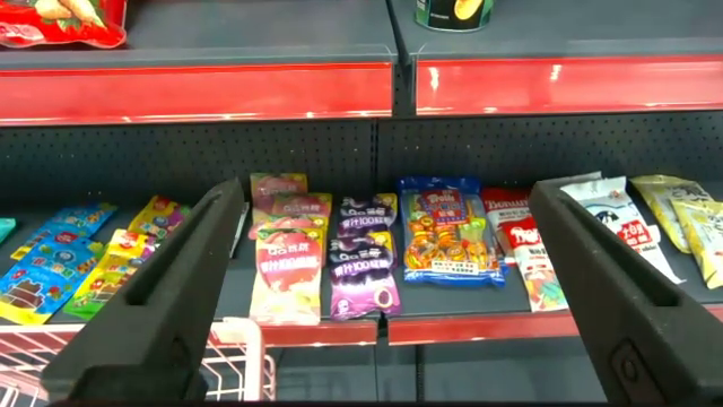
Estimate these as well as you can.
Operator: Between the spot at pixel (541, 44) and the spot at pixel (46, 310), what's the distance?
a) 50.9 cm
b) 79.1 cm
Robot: b
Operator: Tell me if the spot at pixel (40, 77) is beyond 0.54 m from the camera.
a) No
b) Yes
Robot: a
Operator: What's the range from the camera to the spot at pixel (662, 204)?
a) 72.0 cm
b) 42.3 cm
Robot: a
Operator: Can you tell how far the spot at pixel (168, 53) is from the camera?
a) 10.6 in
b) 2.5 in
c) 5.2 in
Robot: a
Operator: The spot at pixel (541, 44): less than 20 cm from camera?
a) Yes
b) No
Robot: b
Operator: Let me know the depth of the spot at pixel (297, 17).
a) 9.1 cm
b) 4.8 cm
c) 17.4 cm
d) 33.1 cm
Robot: d
